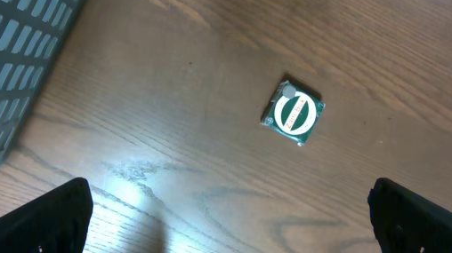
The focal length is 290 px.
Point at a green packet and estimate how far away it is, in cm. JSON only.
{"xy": [292, 114], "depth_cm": 37.7}
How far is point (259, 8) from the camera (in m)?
0.398
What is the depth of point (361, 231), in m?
0.412
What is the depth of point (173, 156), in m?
0.382
